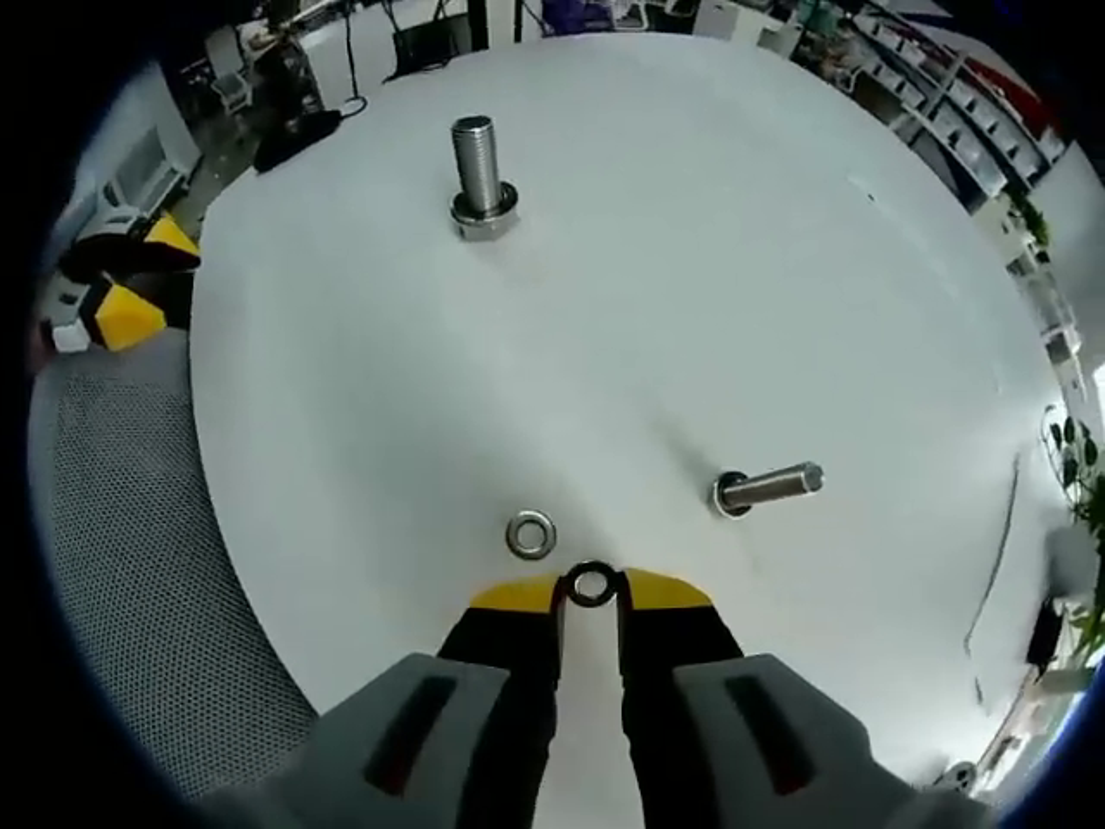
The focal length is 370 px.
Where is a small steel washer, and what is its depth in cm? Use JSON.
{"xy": [527, 518], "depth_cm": 13.9}
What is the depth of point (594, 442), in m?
0.15
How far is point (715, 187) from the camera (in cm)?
20.8
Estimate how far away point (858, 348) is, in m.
0.18
